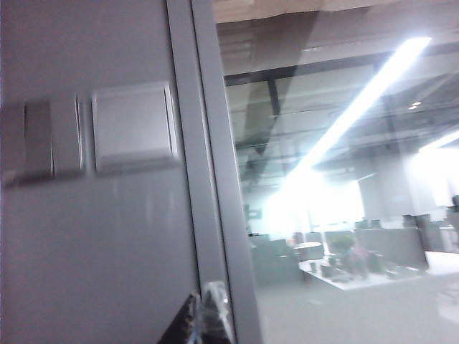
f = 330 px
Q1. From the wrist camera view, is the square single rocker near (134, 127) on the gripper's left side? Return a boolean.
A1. true

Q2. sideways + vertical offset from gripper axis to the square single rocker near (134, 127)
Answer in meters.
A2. 0.109 meters left, 0.069 meters down

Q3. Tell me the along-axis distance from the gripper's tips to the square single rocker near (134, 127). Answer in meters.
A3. about 0.277 meters

